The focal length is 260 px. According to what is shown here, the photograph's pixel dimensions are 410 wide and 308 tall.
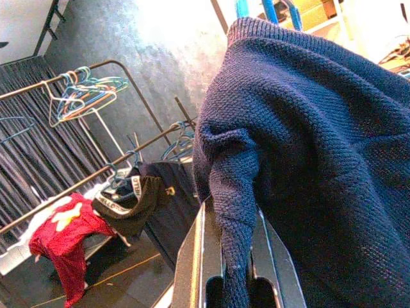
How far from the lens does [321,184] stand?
82mm

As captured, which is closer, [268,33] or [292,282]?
[292,282]

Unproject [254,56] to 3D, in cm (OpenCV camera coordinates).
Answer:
(1.7, -3.5, 9.5)

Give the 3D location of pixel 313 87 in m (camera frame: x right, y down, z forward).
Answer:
(0.037, -0.023, 0.092)

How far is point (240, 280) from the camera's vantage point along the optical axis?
6.7 centimetres

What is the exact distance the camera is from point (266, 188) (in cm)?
9.0

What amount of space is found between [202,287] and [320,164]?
1.96 inches

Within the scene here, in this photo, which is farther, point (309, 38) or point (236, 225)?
point (309, 38)

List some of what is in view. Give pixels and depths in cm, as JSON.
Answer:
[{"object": "sweater", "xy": [234, 192], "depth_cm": 7.6}]

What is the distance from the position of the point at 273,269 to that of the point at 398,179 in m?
0.06

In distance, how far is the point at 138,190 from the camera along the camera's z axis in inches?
40.85

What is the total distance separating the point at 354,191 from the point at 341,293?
3.6cm

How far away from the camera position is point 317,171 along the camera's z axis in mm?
84

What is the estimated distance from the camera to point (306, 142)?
0.08 metres

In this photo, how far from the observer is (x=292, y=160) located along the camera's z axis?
0.08 m

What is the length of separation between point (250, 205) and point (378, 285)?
43 millimetres

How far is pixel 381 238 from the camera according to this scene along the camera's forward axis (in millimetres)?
73
